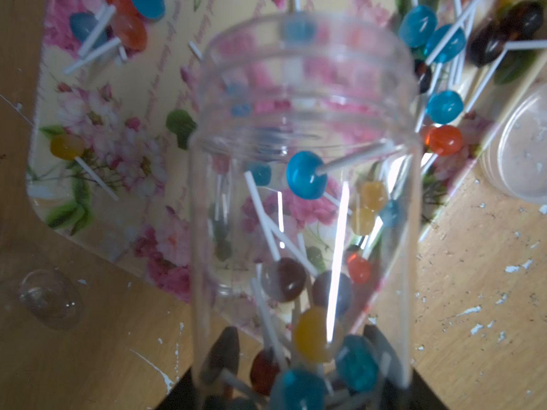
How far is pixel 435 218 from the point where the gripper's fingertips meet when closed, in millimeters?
88

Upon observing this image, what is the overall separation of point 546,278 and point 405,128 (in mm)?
124

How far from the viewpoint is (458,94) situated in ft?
0.332

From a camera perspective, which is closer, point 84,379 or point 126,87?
point 126,87

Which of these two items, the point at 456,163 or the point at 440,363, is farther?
the point at 440,363

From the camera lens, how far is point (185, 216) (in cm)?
14.6

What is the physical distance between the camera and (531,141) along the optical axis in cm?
10.3

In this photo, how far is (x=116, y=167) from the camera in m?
0.146

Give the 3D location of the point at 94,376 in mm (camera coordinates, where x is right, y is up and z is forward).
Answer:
(-145, -131, 201)

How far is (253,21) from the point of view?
113 millimetres

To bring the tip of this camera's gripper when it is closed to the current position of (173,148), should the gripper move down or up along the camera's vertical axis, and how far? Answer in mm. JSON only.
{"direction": "up", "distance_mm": 82}

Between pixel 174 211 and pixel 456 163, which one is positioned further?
pixel 174 211

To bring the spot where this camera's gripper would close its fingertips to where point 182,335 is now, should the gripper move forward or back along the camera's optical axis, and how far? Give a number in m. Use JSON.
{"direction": "forward", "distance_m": 0.082}

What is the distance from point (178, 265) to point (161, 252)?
13 millimetres

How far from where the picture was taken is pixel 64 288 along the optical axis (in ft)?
0.599

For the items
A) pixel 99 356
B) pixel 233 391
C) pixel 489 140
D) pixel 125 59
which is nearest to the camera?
pixel 233 391

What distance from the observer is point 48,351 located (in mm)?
202

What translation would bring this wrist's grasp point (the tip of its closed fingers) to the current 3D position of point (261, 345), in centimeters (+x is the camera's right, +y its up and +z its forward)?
(-1.3, 1.4, -2.9)

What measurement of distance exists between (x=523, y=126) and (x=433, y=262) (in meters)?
0.079

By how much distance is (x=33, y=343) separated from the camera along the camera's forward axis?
203 mm

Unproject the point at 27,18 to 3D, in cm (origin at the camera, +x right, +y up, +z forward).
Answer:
(-13.0, 9.3, 13.8)

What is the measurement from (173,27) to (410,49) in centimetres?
11.5

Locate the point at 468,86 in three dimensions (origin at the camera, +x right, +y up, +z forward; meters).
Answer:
(0.093, 0.053, 0.102)

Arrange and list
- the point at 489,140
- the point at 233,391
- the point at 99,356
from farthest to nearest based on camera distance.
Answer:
the point at 99,356, the point at 489,140, the point at 233,391

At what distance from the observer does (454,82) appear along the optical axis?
0.335 feet

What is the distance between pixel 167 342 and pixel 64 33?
0.610 ft

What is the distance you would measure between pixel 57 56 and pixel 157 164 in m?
0.069
